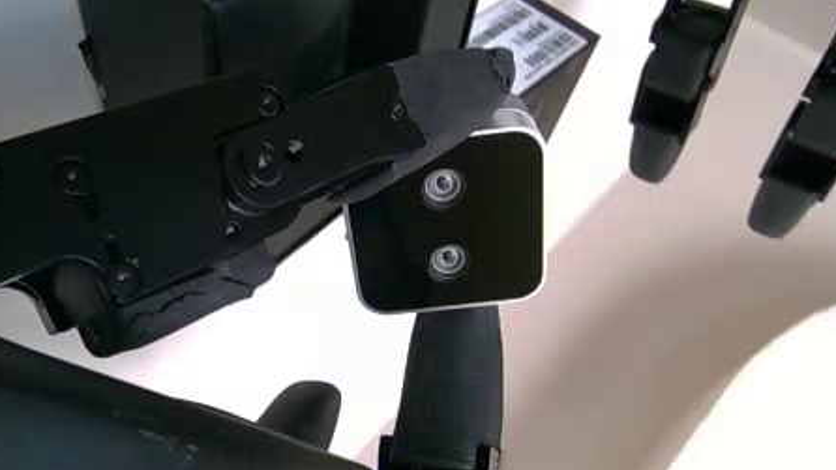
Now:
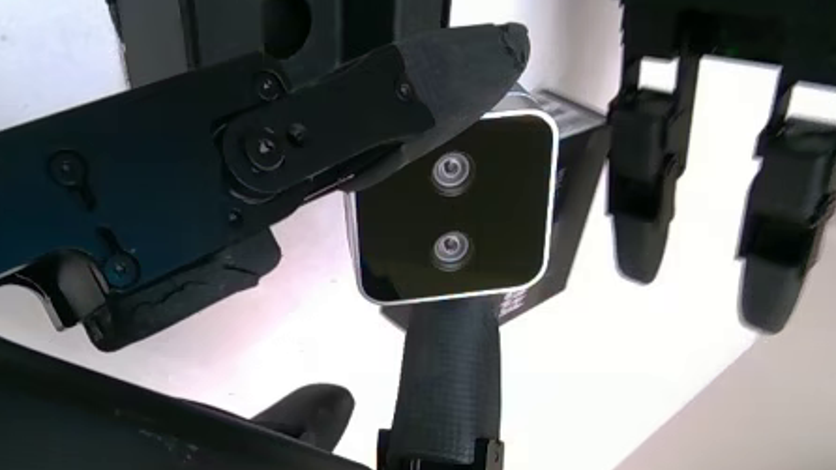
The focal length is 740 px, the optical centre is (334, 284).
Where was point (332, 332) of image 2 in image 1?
[306, 284]
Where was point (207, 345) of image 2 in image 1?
[192, 339]
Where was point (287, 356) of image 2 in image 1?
[265, 319]
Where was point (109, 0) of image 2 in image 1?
[83, 45]
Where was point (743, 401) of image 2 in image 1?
[629, 207]
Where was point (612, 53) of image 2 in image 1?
out of view
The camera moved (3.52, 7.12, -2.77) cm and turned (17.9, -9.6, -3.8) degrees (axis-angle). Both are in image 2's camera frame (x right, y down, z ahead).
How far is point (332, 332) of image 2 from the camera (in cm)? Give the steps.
Same point in image 1: (306, 284)
Lens distortion: small
With the camera's turn undone = (306, 284) rotated by (-17.9, 9.6, 3.8) degrees = (425, 527)
Disparity in y = 527 - 332 = 195 px
Pixels from centre = 527 - 284 = 243 px
Depth = (focal length × move down - pixels from centre × move ahead) / disparity = (740 × 7.12 - 243 × (-2.77)) / 195 = (5268.8 - (-673.11)) / 195 = 5941.91 / 195 = 30.5 cm
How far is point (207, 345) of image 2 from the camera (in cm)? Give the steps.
Same point in image 1: (192, 339)
Lens distortion: small
With the camera's turn undone = (192, 339) rotated by (-17.9, 9.6, 3.8) degrees = (301, 576)
Disparity in y = 576 - 345 = 231 px
Pixels from centre = 576 - 284 = 292 px
Depth = (focal length × move down - pixels from centre × move ahead) / disparity = (740 × 7.12 - 292 × (-2.77)) / 231 = (5268.8 - (-808.84)) / 231 = 6077.64 / 231 = 26.3 cm
